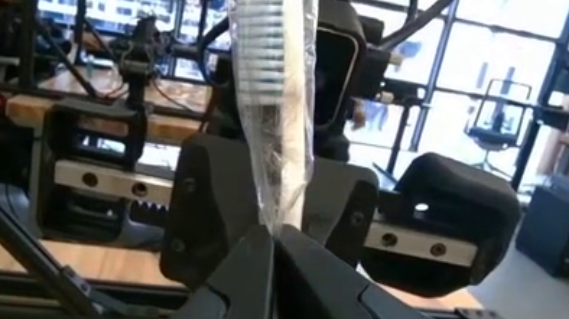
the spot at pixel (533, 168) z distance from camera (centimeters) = 403.9
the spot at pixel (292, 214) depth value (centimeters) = 11.0
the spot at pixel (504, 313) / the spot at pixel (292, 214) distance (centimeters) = 267.2
